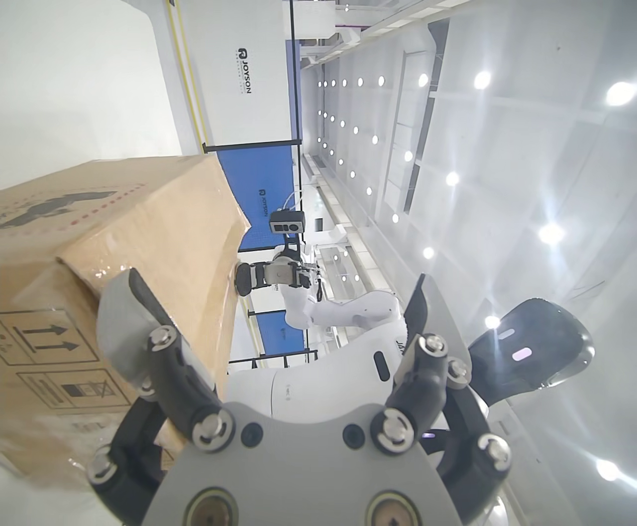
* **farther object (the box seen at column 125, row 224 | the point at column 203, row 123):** The point at column 203, row 123.
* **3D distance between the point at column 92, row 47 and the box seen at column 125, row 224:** 0.38 metres.
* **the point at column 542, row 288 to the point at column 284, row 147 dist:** 4.43 metres.
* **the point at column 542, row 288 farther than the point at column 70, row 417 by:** 3.43 metres.
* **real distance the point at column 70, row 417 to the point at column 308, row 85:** 8.81 metres.
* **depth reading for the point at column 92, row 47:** 0.29 metres.
